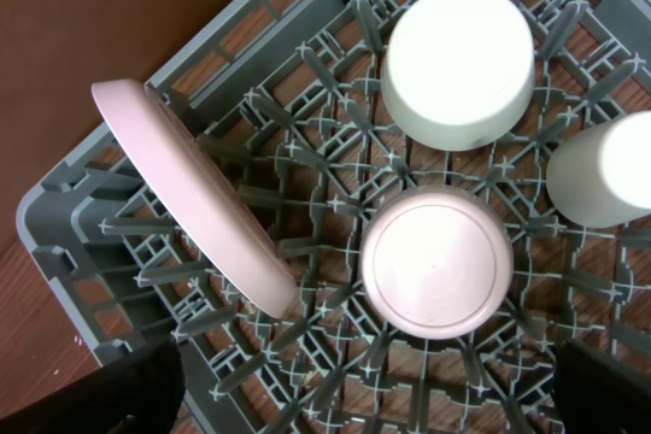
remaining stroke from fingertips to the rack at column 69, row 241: 0.22 m
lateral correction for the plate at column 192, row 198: 0.08 m left
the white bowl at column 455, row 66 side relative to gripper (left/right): Right
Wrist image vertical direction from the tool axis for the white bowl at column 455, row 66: Up
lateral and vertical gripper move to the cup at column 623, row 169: 0.15 m right; 0.00 m up
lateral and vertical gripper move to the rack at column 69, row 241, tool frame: 0.26 m left; 0.09 m down
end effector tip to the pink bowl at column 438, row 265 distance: 0.17 m
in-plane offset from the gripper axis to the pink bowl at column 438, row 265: 0.05 m right; 0.07 m down
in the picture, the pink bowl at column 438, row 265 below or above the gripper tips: Above
